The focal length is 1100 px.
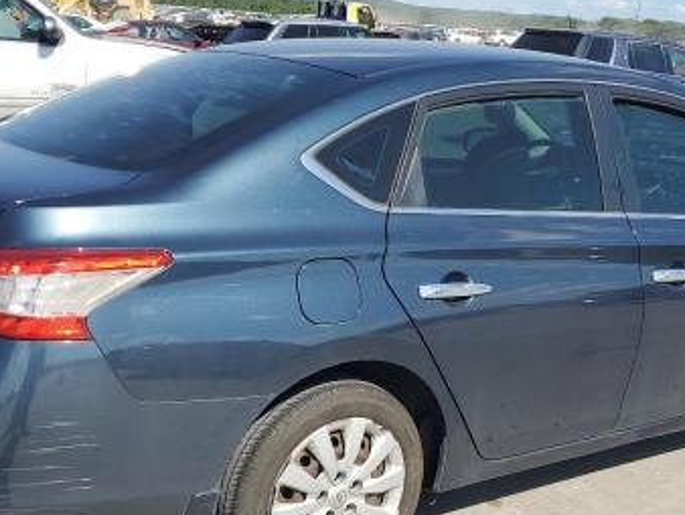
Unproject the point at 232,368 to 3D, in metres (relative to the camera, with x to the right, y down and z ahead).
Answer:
(-0.29, 0.29, 2.90)

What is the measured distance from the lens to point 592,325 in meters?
3.67

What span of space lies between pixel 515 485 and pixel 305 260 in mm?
1671

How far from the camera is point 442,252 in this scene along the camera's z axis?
3.31 m

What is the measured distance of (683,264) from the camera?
155 inches

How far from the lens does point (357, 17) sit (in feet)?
122

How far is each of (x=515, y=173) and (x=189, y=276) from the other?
49.8 inches

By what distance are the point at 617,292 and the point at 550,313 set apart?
323 millimetres

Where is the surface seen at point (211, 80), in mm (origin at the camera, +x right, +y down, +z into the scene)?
(-429, -583, 3721)

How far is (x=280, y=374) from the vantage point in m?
2.98

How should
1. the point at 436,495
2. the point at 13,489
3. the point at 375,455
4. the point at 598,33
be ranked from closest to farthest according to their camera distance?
1. the point at 13,489
2. the point at 375,455
3. the point at 436,495
4. the point at 598,33

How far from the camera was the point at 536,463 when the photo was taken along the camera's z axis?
374 cm

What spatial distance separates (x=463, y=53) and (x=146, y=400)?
1.74m

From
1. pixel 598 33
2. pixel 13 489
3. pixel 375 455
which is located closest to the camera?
pixel 13 489

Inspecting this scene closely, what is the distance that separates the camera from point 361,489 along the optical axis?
3272mm

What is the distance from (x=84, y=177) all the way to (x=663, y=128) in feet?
7.05

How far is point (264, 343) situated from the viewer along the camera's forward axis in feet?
9.64

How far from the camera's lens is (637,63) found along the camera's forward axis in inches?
584

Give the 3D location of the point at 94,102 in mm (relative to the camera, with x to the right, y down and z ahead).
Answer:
(-848, -528, 3878)

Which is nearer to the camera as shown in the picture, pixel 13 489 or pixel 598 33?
pixel 13 489

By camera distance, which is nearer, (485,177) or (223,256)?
(223,256)

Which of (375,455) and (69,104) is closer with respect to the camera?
(375,455)

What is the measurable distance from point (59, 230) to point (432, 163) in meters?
1.19
